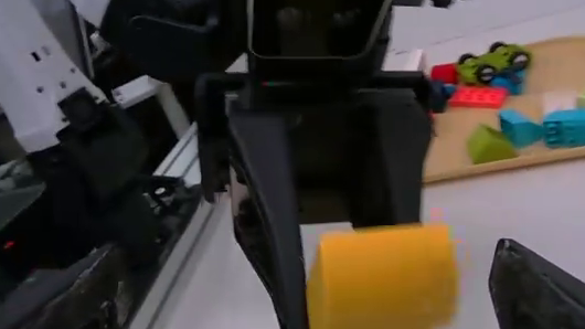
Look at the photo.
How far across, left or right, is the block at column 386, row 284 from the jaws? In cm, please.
right: 1.6 centimetres
